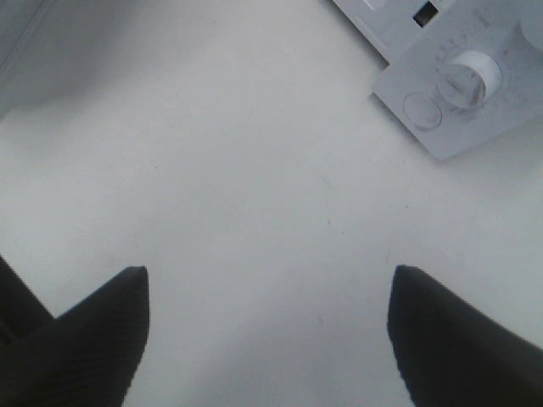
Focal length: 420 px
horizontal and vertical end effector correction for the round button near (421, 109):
132 millimeters to the right and 5 millimeters up
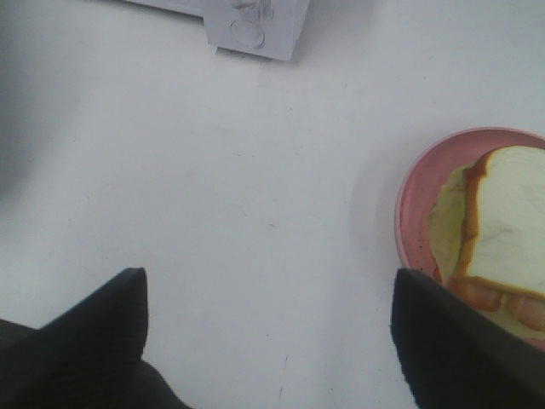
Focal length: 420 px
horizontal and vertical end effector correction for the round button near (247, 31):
18 millimeters to the left and 66 millimeters up
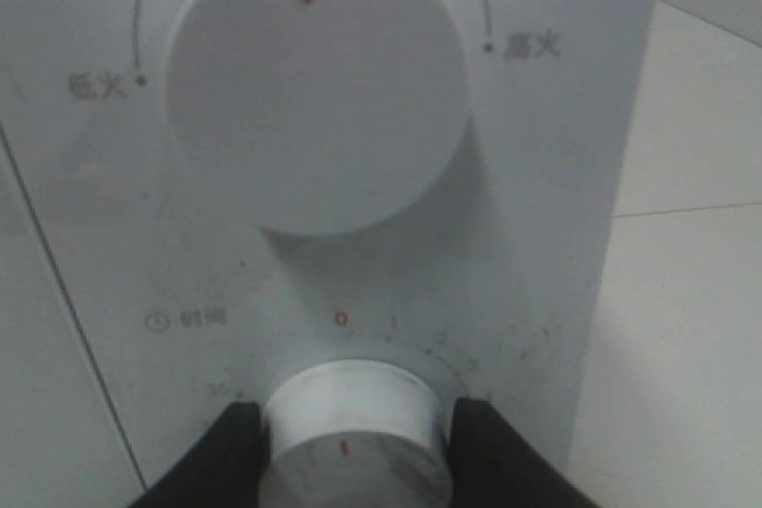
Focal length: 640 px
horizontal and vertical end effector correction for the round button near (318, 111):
5 millimeters to the left and 64 millimeters up
